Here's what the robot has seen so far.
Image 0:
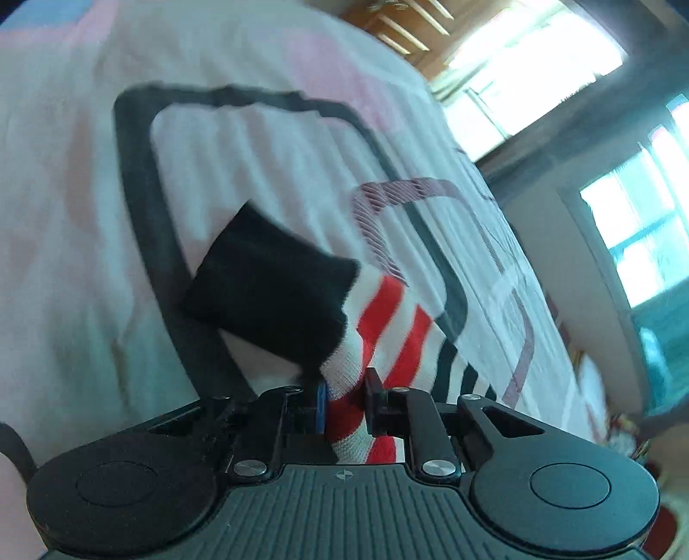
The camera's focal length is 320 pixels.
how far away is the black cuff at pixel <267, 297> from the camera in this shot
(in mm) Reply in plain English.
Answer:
About 140 millimetres.
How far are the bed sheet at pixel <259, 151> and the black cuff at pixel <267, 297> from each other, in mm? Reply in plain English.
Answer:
Close to 105 millimetres.
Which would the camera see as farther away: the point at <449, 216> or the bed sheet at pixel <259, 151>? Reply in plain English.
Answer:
Probably the point at <449, 216>.
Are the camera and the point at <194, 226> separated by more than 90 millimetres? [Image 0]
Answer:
yes
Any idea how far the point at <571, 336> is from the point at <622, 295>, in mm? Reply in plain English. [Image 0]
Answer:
That's roughly 447 millimetres.
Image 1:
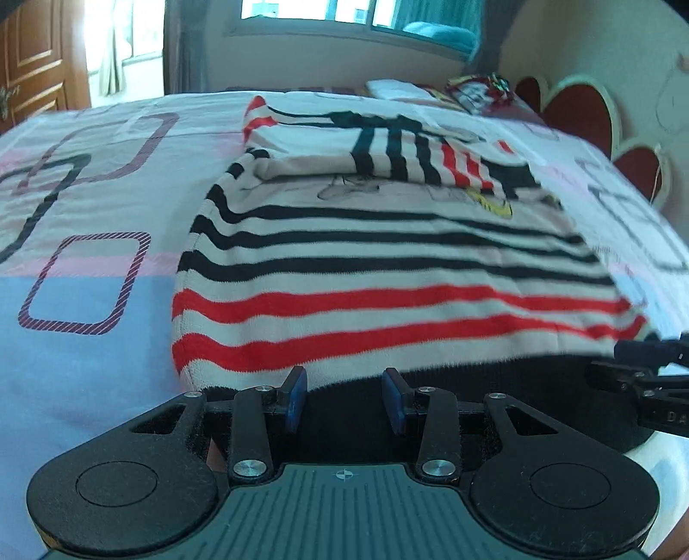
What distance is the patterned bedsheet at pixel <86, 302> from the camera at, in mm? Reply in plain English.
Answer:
The camera is 165 millimetres from the patterned bedsheet at pixel <86, 302>.
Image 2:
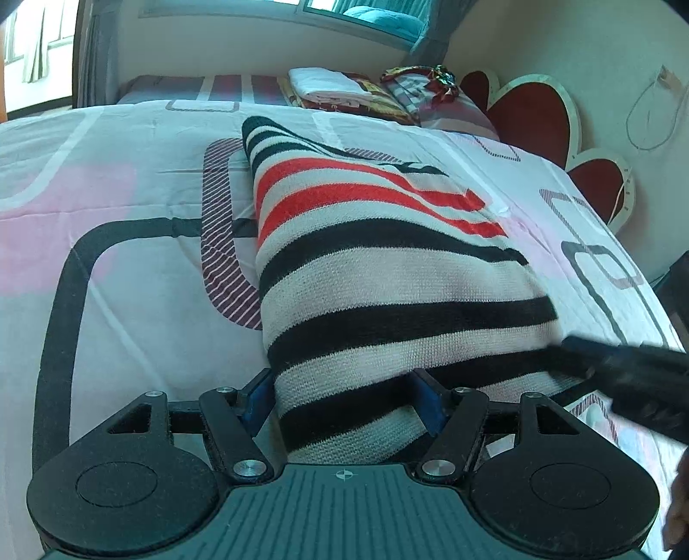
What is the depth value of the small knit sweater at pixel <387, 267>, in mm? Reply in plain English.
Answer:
Roughly 135 millimetres from the viewpoint.
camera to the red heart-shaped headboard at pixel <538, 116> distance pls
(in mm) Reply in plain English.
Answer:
Somewhere near 1271 millimetres.
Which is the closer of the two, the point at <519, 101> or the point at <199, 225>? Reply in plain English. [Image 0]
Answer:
The closer one is the point at <199, 225>.
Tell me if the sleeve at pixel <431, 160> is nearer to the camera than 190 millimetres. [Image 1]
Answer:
no
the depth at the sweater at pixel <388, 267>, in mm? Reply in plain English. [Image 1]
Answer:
Its depth is about 218 millimetres.
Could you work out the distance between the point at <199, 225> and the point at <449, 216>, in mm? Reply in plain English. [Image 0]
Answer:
approx 299 millimetres
